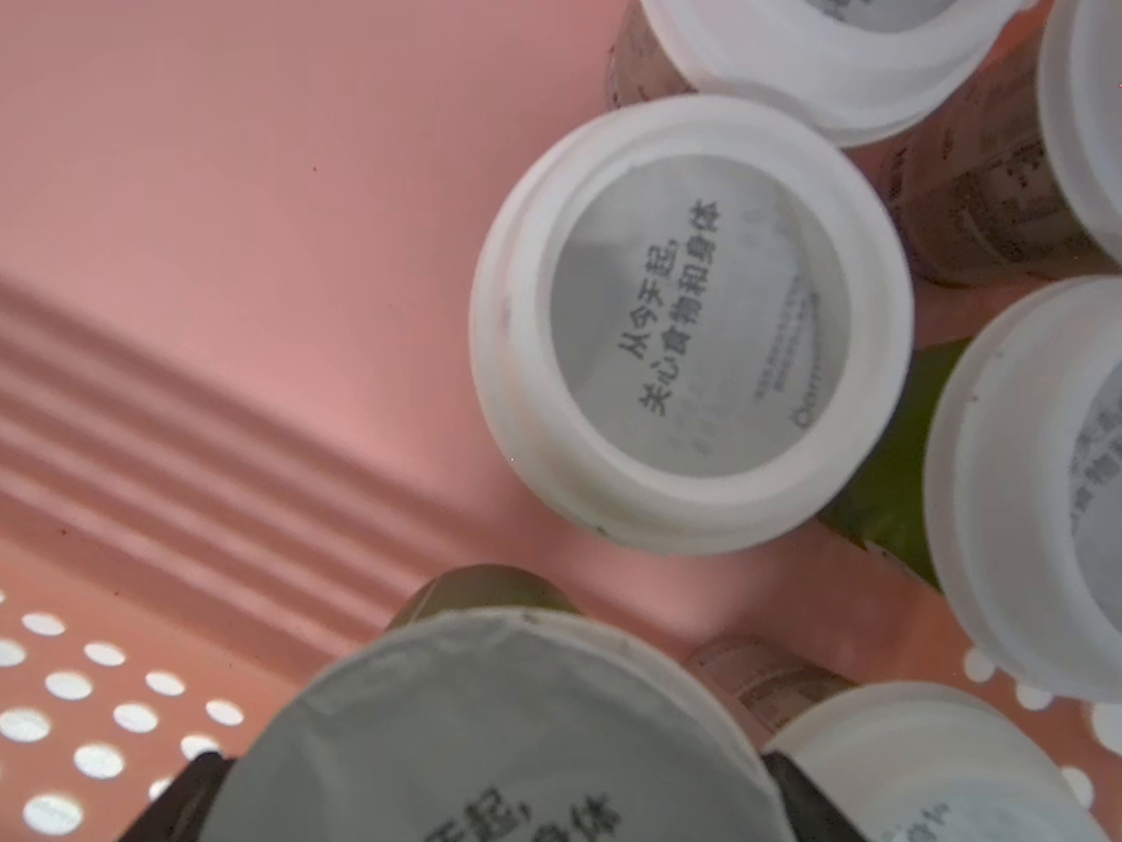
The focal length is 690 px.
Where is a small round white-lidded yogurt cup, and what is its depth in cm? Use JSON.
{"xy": [694, 278], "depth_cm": 11.4}
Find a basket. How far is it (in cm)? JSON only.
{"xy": [16, 120], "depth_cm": 17.5}
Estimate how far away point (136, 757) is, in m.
0.131
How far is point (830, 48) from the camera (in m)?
0.111
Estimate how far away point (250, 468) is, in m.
0.180
